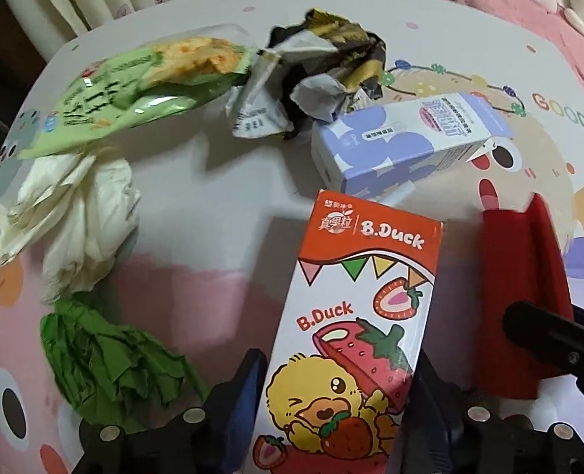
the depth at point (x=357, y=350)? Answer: about 4 inches
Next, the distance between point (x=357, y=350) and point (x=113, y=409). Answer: about 5 inches
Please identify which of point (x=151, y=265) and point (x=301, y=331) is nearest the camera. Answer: point (x=301, y=331)
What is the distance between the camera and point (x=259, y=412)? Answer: about 4 inches
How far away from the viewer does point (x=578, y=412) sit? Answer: about 4 inches
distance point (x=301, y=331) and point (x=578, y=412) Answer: about 8 inches
